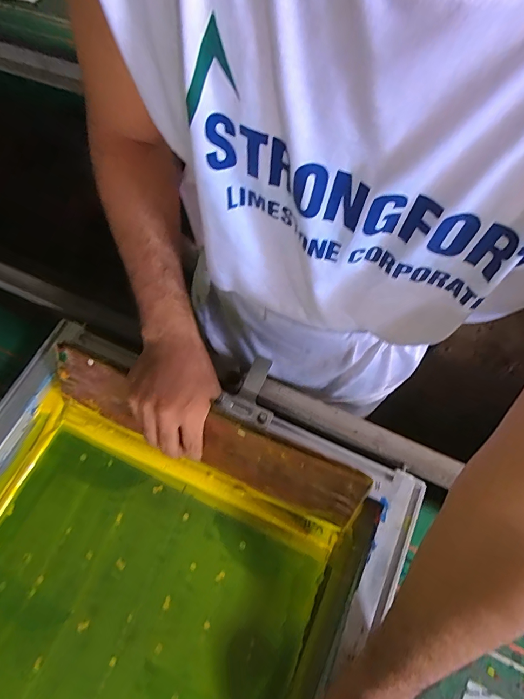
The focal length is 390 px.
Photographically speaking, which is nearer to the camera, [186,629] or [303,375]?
[186,629]

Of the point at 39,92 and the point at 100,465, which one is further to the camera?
the point at 39,92

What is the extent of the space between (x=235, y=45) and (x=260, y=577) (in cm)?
49.3

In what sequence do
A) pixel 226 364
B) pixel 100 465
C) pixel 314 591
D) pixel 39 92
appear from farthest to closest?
pixel 39 92
pixel 226 364
pixel 100 465
pixel 314 591

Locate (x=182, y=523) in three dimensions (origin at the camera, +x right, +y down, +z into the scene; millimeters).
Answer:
(-98, 214, 481)

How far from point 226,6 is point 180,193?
280mm

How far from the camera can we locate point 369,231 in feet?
0.836

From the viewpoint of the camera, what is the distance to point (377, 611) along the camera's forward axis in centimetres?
42.3

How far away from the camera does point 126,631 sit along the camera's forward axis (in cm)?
43.7

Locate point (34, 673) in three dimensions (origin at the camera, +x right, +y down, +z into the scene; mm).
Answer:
(-245, 348, 421)

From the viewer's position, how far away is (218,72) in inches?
8.46

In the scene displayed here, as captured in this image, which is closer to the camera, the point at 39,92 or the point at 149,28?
the point at 149,28

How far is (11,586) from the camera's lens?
0.452 metres

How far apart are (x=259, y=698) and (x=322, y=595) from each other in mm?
117

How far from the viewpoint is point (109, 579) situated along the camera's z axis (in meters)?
0.458

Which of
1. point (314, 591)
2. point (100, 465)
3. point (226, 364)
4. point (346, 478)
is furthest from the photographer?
point (226, 364)

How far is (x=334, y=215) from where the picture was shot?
25.7 cm

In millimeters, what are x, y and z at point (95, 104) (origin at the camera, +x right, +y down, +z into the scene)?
(-154, -226, 362)

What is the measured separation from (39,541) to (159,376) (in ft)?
0.864

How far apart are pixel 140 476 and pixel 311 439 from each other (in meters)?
0.224

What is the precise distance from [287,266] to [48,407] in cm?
40.2

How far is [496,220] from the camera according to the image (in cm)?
21.3

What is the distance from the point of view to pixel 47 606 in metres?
0.444
